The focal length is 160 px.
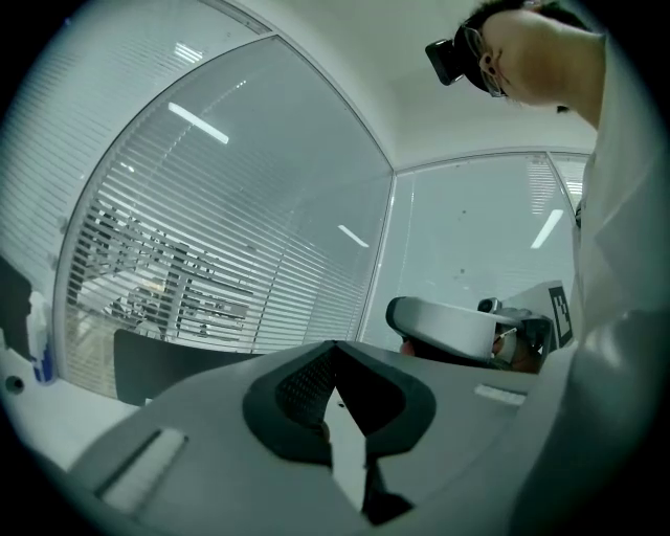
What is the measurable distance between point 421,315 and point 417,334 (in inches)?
0.53

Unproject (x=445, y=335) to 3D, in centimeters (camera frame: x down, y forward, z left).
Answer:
(4.5, 8.7, -7.3)

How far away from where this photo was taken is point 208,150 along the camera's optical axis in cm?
30.9

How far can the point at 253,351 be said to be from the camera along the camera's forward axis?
1.506ft

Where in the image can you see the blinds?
(178, 283)

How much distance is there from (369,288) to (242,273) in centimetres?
69.8

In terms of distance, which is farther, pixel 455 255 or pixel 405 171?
pixel 405 171

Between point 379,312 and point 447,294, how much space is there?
0.37 metres

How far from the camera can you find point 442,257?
2.397 ft

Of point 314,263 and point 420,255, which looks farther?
point 420,255

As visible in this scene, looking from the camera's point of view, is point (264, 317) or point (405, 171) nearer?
point (264, 317)

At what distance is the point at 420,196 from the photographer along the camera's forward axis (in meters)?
0.92

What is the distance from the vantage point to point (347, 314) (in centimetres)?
80.6

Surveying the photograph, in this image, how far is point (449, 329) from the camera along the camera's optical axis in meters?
0.09

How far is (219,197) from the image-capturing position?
1.182ft

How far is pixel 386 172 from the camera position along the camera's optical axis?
1.02 metres

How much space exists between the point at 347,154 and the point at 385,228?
51.6 centimetres

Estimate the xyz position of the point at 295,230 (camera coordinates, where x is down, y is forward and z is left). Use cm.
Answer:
(-13.1, 55.7, 14.2)
